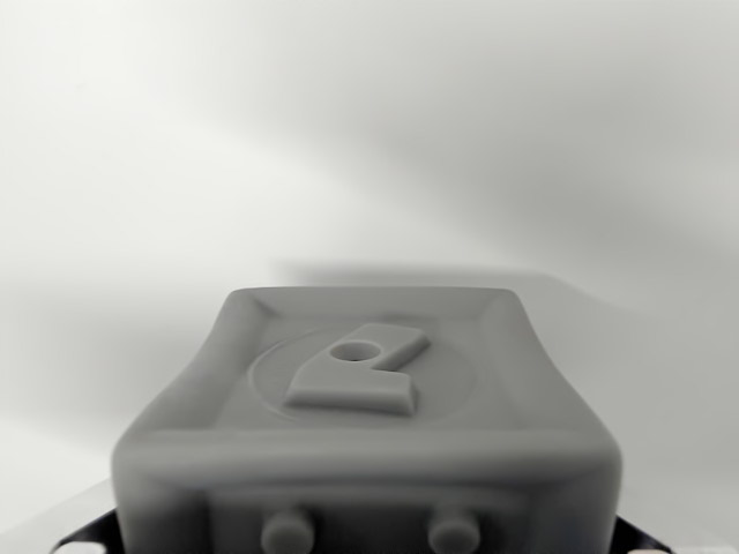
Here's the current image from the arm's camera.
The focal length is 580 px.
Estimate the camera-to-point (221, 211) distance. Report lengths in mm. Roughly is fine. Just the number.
130

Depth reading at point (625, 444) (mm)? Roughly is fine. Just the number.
145

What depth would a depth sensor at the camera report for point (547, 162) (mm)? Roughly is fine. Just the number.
126

